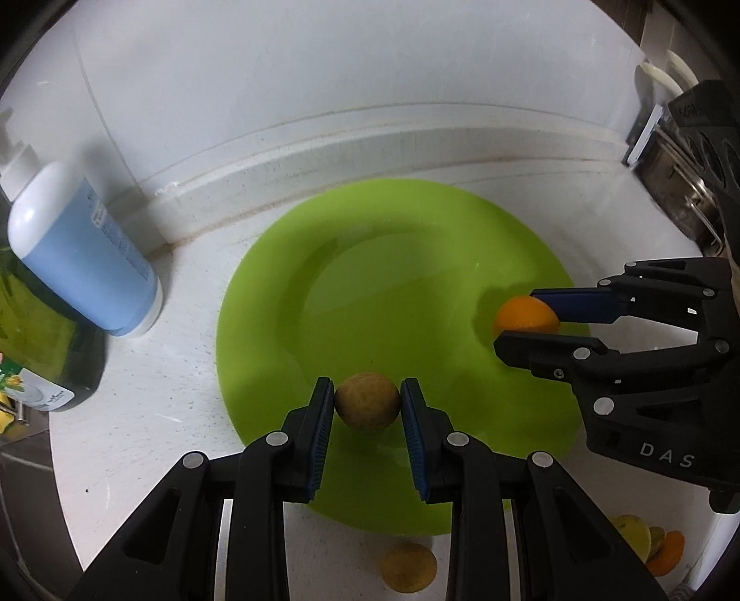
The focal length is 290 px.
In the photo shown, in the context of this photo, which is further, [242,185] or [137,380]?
[242,185]

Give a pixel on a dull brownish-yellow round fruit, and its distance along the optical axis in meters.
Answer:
(366,401), 0.111 meters

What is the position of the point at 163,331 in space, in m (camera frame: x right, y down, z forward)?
(-0.141, 0.012, 0.161)

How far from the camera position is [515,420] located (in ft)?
0.419

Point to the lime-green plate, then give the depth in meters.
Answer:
(259,296), 0.152 meters

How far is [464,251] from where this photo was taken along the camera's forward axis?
0.181 m

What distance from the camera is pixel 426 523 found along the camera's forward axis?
9.9 centimetres

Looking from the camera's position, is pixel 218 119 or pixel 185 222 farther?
pixel 185 222

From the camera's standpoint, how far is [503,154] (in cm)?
24.9

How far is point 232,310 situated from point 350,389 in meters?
0.081

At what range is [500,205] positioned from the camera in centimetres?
21.8

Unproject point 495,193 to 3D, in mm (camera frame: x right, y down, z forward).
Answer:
(118, -111, 226)

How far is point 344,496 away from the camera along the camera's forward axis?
0.349 ft

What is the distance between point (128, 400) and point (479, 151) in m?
0.369

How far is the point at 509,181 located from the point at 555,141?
126 mm

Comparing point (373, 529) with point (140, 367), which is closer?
point (373, 529)

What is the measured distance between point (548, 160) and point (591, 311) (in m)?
0.279

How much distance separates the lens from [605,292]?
10.1 cm

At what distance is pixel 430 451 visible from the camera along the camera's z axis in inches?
2.95
